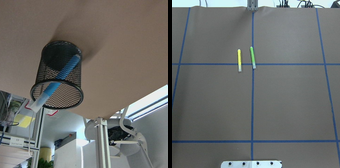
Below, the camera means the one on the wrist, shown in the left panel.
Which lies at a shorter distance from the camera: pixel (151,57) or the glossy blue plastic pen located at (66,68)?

glossy blue plastic pen located at (66,68)

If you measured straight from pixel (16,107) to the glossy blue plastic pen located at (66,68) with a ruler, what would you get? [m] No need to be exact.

1.69

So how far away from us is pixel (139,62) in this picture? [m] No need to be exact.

0.35

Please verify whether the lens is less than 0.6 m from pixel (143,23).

Yes

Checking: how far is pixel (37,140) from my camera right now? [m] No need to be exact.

1.03

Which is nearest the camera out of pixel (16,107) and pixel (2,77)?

pixel (2,77)

